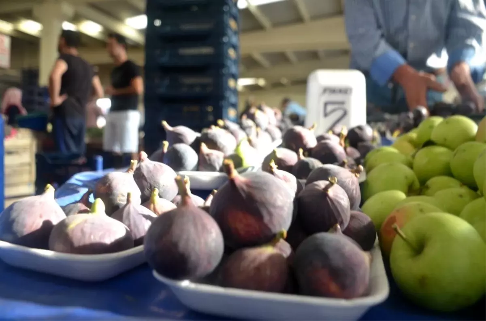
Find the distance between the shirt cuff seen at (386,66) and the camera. It's about 1.66 meters away.
